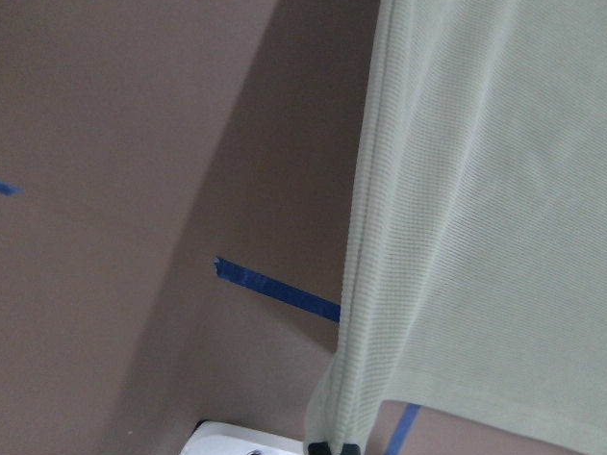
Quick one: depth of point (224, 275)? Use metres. About 0.236 m.
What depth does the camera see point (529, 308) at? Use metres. About 0.263 m.
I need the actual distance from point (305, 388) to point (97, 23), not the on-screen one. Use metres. About 0.215 m.
